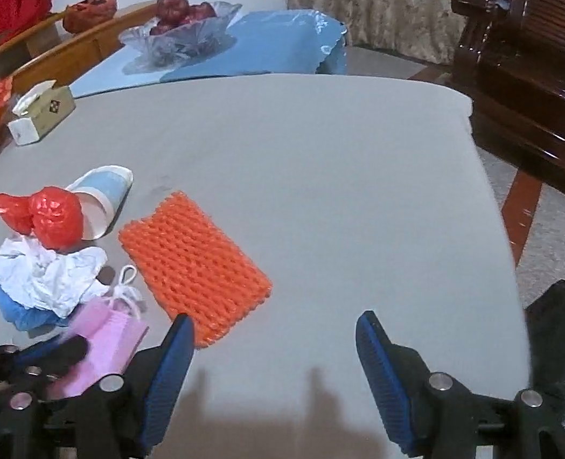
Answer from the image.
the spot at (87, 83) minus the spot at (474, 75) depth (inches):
-13.5
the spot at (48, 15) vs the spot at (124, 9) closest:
spot at (48, 15)
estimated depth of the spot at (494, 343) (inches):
6.9
